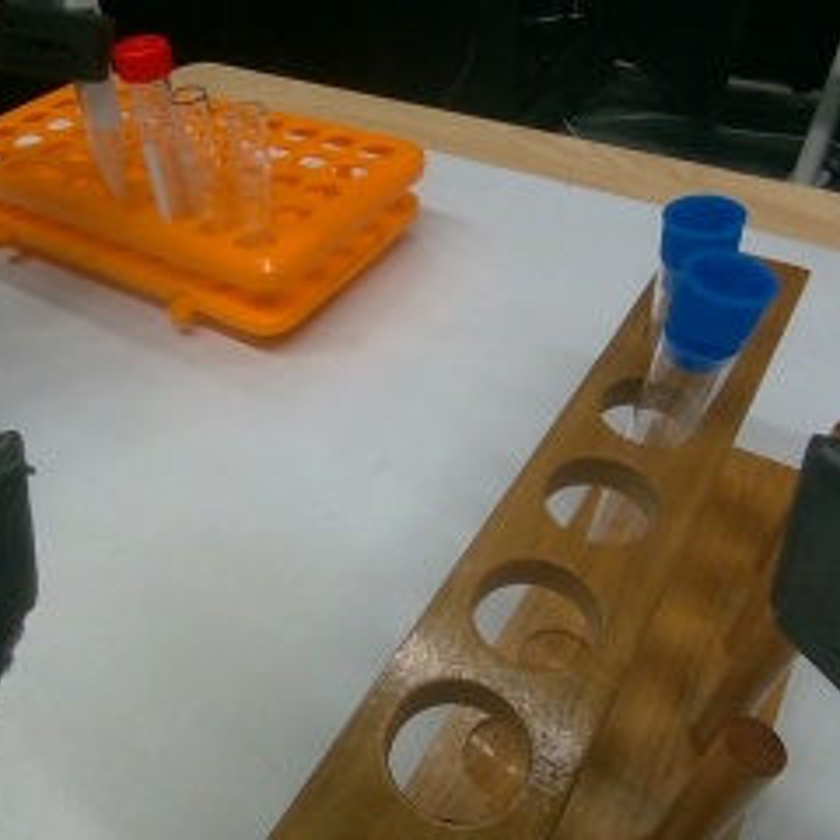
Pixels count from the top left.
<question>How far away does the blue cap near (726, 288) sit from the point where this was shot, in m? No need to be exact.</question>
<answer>0.14m.</answer>
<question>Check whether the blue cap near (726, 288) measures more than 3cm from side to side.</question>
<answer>No.</answer>
